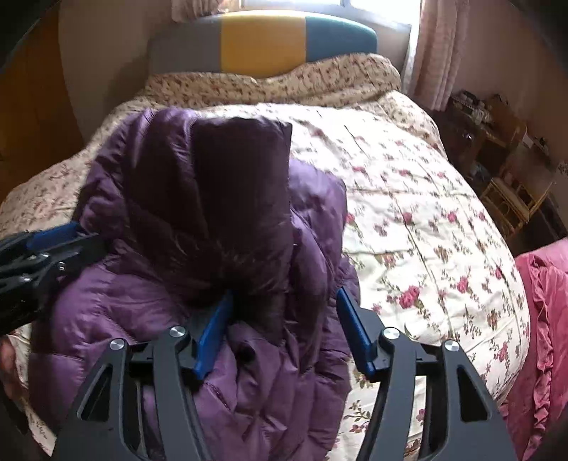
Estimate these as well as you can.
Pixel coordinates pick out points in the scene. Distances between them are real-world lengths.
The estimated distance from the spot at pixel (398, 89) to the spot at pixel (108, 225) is 1.168 m.
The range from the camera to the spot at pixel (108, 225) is 0.104 m.
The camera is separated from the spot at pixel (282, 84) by 0.735 m.
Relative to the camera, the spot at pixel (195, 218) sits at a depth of 0.098 m.
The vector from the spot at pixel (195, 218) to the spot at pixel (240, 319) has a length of 0.056 m.
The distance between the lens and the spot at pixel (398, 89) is 0.768 m.
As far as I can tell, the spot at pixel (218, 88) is 0.736 m from the camera.
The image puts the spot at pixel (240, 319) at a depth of 0.107 m.
